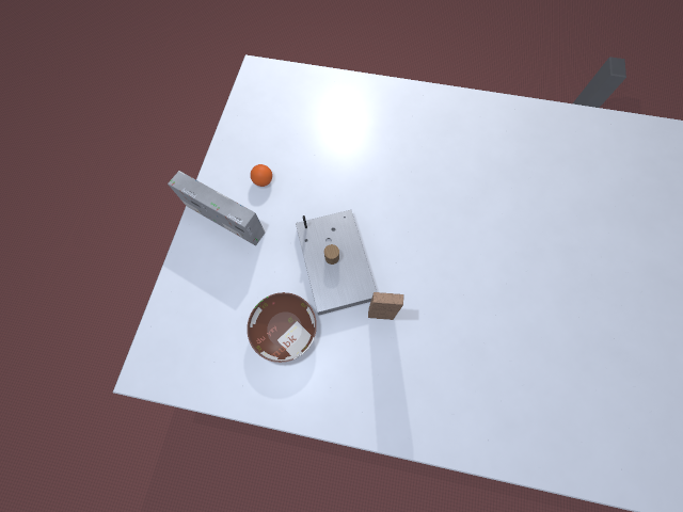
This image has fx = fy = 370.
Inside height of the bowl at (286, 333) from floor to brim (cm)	2.7 cm
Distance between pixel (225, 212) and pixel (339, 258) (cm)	19.9 cm
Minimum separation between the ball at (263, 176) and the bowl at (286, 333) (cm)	21.1 cm
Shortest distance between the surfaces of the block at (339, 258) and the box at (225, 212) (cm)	5.7 cm
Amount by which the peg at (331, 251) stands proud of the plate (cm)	2.8 cm
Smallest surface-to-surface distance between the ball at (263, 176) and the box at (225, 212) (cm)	6.6 cm
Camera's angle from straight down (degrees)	20 degrees
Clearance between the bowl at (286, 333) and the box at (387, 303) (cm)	8.4 cm
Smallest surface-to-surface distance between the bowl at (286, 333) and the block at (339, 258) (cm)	0.5 cm
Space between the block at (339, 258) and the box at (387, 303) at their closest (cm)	1.1 cm
